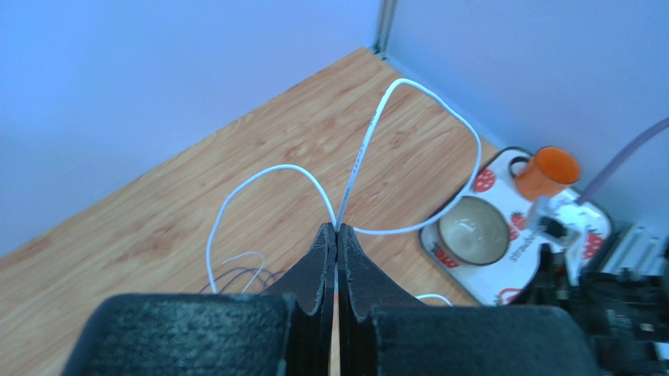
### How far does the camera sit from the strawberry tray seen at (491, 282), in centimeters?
61.4 cm

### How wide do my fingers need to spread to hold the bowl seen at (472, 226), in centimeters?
11.8 cm

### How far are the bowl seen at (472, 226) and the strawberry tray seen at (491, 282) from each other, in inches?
4.2 in

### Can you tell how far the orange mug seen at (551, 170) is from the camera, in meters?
0.665 m

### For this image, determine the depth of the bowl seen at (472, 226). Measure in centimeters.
63.1 cm

